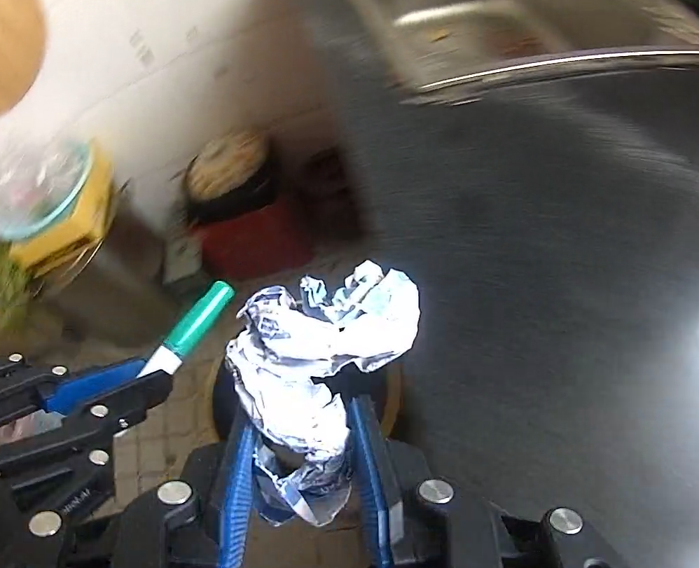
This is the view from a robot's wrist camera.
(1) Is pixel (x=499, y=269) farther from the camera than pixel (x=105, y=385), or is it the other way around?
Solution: Checking pixel (x=499, y=269) against pixel (x=105, y=385), the farther from the camera turns out to be pixel (x=499, y=269).
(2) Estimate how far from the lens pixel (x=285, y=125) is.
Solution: Pixel (x=285, y=125) has a depth from the camera of 110.3 cm.
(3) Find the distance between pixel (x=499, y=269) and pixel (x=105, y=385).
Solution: Pixel (x=105, y=385) lies at a distance from pixel (x=499, y=269) of about 21.3 cm.
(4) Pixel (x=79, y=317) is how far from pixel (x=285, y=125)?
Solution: Straight-line distance, pixel (x=285, y=125) to pixel (x=79, y=317): 77.9 cm.
